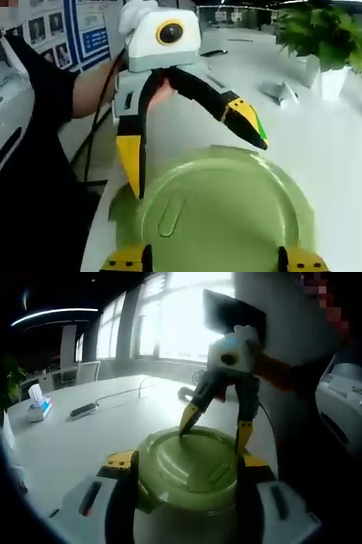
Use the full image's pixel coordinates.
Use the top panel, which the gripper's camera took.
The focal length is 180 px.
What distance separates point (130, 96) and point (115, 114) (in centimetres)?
2.3

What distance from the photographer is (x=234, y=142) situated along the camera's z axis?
0.309m

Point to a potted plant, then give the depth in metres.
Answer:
(331, 42), 0.310 metres

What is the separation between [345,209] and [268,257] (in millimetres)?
182

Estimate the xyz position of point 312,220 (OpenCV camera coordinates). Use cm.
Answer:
(10.4, 6.6, 10.5)

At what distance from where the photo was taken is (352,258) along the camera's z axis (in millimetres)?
103

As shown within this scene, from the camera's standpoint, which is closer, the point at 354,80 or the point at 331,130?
the point at 331,130

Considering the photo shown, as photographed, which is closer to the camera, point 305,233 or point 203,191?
point 305,233

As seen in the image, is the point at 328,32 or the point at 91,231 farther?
the point at 328,32

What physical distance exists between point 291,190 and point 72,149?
1.982 meters

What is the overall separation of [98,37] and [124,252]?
2398 millimetres

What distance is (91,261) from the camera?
0.560 feet

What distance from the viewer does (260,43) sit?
1335mm

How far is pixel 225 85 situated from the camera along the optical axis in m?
0.186

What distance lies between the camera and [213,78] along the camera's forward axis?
7.55 inches

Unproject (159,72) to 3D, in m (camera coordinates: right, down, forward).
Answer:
(-0.026, -0.070, 0.194)

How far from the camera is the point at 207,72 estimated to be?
0.649 ft

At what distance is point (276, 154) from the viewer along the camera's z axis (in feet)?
0.887
